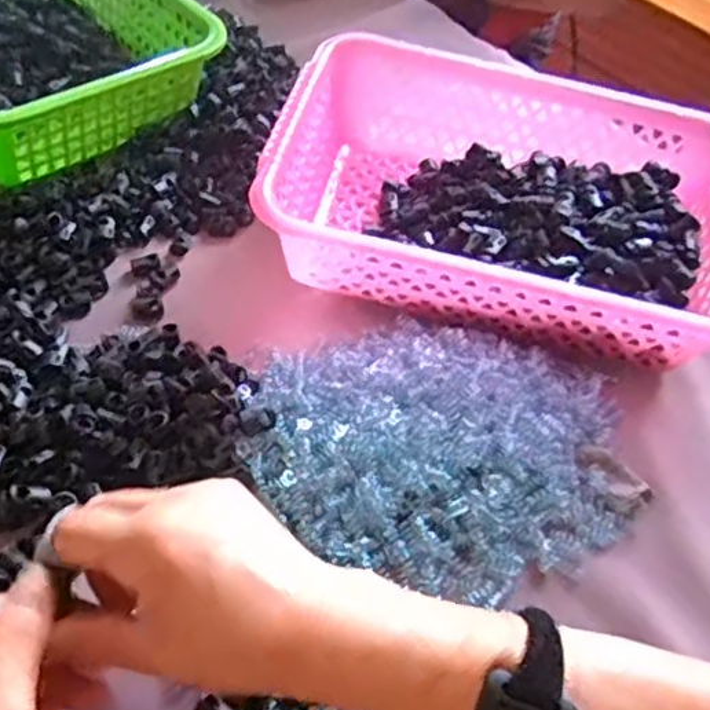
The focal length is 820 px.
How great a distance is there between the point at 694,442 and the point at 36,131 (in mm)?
476

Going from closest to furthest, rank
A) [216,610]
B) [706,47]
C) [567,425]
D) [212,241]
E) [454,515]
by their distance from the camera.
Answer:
1. [216,610]
2. [454,515]
3. [567,425]
4. [212,241]
5. [706,47]

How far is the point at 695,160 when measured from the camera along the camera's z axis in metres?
0.607

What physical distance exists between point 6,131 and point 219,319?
0.652 feet

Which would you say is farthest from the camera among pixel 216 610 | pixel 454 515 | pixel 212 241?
pixel 212 241

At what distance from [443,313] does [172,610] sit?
0.904 ft

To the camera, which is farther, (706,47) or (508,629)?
(706,47)

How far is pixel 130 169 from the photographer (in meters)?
0.591

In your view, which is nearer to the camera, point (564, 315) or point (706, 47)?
point (564, 315)

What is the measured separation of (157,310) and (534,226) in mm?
254

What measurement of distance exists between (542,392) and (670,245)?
0.156 meters

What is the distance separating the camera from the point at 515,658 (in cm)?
32.6

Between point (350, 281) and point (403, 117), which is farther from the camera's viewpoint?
point (403, 117)

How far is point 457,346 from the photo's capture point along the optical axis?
1.639 ft

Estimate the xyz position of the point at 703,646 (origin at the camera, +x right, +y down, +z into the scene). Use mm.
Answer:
(171, 143, 414)

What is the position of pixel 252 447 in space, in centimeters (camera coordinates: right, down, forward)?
(-5.6, 5.1, 44.4)

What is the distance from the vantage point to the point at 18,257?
20.39 inches

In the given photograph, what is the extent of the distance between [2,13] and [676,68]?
42.47 inches

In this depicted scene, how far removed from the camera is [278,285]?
55.5 centimetres

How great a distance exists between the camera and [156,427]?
16.98 inches

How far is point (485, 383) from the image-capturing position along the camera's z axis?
1.574 feet

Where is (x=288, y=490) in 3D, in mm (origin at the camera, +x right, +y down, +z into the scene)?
(-35, 71, 426)

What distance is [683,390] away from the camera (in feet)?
1.726
